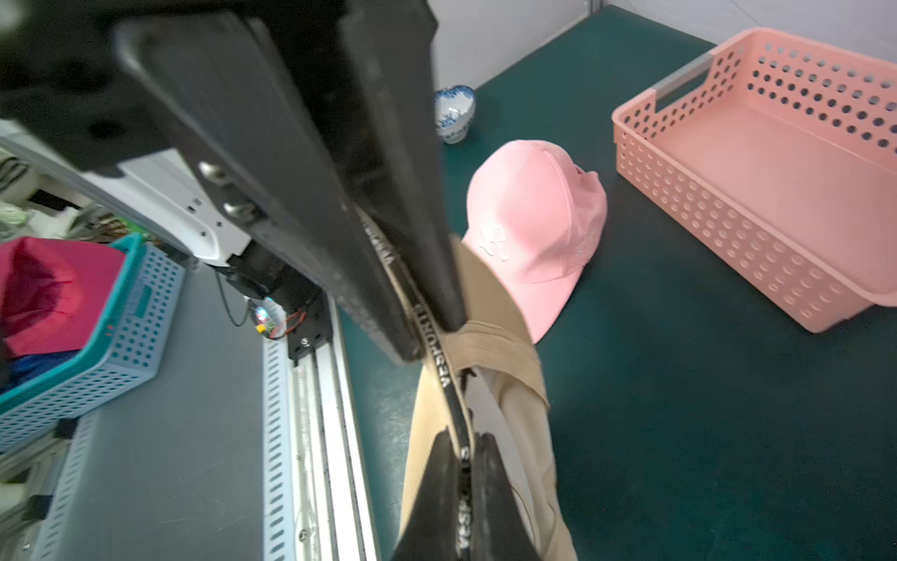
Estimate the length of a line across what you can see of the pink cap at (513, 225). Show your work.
Real size ≈ 15.4 cm
Edges: (467, 200), (584, 265)
Size in the image = √((584 - 467)² + (265 - 200)²) = 134 px
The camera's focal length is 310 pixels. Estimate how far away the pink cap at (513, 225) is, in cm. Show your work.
Distance from the camera = focal length × real size / size in the image = 310 × 15.4 / 134 = 35.6 cm
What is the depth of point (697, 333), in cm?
32.4
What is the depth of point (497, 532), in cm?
6.1
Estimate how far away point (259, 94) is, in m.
0.06
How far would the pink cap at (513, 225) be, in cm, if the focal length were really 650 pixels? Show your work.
Distance from the camera = focal length × real size / size in the image = 650 × 15.4 / 134 = 74.7 cm
